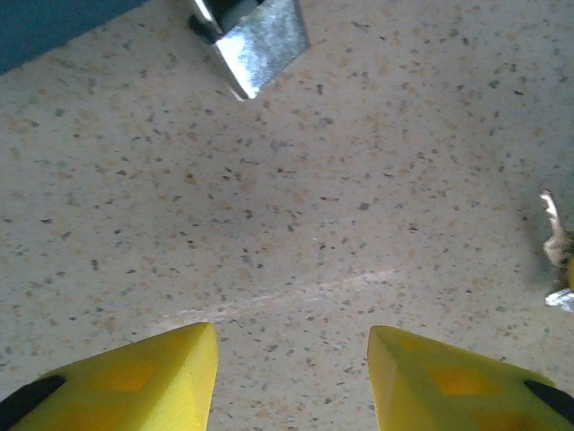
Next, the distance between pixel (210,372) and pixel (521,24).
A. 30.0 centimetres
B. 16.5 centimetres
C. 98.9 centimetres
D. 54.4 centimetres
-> B. 16.5 centimetres
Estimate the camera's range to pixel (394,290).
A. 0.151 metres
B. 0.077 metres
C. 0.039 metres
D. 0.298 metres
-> A. 0.151 metres
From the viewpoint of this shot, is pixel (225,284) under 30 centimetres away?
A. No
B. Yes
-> B. Yes
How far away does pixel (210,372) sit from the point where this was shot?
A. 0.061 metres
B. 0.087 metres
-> B. 0.087 metres
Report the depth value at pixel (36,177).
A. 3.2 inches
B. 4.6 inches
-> B. 4.6 inches
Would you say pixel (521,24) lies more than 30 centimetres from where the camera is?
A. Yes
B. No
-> B. No
